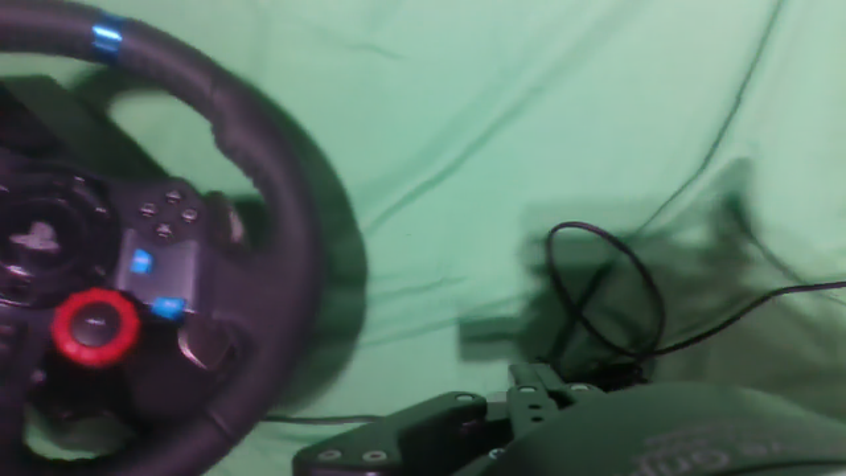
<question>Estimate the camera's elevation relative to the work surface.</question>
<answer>16.3 inches</answer>
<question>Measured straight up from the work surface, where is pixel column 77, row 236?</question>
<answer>6.1 inches</answer>
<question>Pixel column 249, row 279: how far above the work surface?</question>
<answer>5.1 inches</answer>
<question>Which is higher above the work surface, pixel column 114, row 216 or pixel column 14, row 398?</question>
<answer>pixel column 14, row 398</answer>
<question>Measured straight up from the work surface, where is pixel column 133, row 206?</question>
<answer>5.1 inches</answer>
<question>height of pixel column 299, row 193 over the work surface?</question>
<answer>3.8 inches</answer>
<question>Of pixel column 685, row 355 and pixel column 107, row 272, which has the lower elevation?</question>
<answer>pixel column 685, row 355</answer>
